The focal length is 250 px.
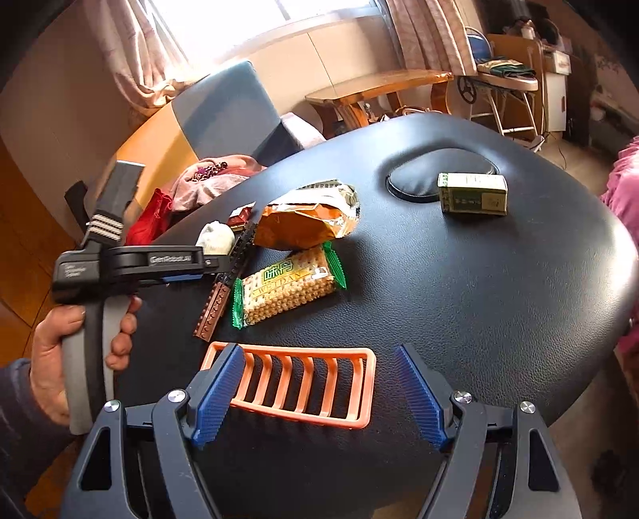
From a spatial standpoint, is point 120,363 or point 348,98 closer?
point 120,363

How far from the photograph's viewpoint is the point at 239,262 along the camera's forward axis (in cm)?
27.5

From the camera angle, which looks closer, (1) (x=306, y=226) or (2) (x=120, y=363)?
(2) (x=120, y=363)

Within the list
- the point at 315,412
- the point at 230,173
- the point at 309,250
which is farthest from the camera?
the point at 230,173

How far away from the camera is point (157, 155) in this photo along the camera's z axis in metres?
0.796

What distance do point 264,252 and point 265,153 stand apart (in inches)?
30.87

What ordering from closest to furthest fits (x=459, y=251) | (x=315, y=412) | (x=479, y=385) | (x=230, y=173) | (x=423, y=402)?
(x=423, y=402), (x=479, y=385), (x=315, y=412), (x=459, y=251), (x=230, y=173)

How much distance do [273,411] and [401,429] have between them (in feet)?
0.274

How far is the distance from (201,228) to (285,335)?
32.5cm

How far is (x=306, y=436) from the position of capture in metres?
0.145

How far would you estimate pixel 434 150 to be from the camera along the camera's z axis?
30.6cm

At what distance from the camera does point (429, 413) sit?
6.9 centimetres

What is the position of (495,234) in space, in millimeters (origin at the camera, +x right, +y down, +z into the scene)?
(164, -42, 182)

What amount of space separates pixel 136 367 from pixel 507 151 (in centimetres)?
62.1

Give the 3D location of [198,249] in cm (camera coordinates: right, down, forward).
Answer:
(-9.4, -2.4, 17.6)

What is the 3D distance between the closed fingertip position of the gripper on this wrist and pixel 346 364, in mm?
51

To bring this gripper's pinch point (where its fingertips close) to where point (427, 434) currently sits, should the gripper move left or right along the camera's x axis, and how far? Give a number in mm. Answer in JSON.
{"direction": "right", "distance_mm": 37}

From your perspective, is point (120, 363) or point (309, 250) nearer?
point (120, 363)

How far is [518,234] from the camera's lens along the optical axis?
17.0 centimetres

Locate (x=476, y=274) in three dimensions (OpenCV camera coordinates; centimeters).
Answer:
(12.7, -0.4, 16.9)

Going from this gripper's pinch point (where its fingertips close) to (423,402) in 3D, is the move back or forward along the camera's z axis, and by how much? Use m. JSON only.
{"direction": "back", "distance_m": 0.053}

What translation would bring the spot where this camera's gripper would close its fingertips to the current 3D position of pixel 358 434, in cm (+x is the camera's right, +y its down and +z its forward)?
(2.4, 6.3, 0.6)

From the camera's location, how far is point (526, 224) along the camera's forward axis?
0.561 ft

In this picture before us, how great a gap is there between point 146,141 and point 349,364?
118.5 cm

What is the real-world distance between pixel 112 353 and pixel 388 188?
336 millimetres

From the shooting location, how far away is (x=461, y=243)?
193mm

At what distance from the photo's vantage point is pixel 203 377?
82 millimetres
